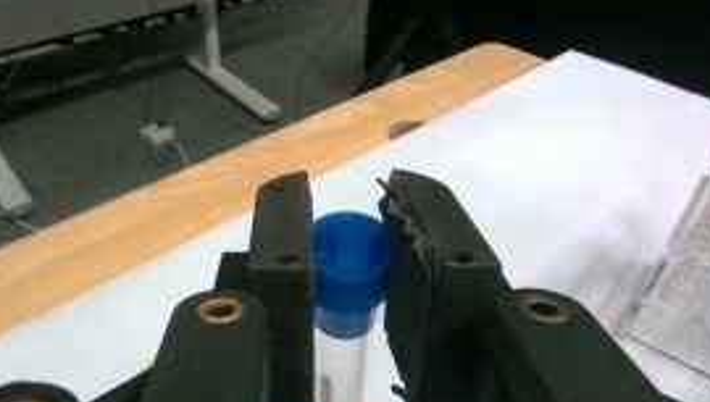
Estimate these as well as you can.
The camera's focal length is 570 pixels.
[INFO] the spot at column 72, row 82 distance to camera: 1.80 metres
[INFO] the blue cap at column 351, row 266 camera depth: 0.09 metres
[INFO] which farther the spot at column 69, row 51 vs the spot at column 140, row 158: The spot at column 69, row 51
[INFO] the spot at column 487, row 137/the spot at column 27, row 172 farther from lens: The spot at column 27, row 172
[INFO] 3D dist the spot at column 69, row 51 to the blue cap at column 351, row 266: 2.24 metres
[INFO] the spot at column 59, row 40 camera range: 1.96 metres
